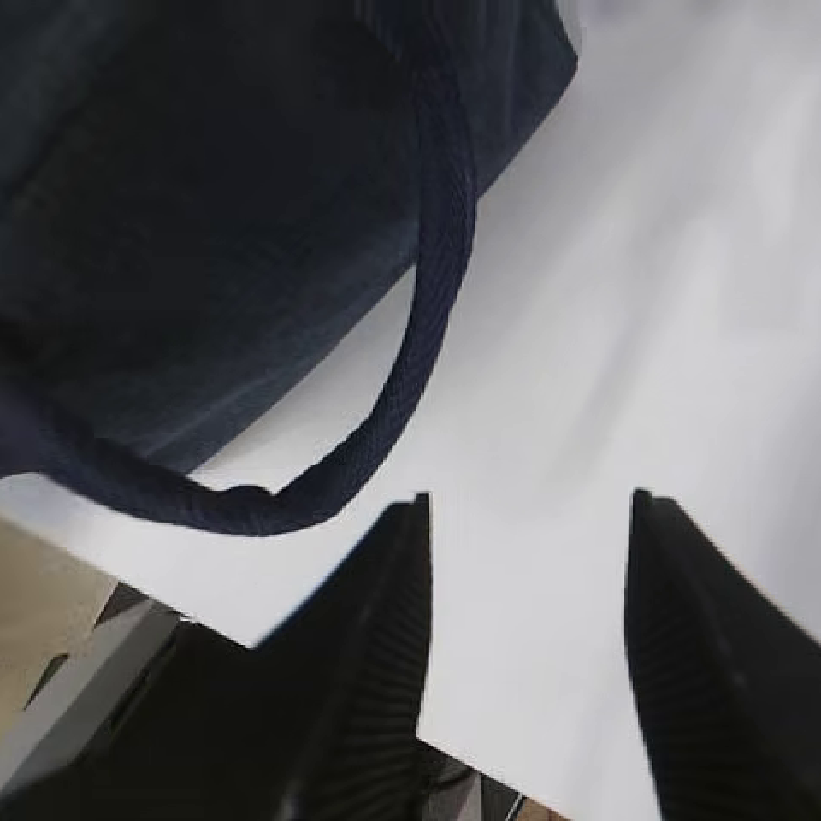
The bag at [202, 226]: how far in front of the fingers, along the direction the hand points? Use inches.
approx. 4.2 in
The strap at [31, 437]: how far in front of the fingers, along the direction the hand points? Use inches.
approx. 2.2 in
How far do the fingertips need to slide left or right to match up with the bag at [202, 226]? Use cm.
7.8 cm to the left
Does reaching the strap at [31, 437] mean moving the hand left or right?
left
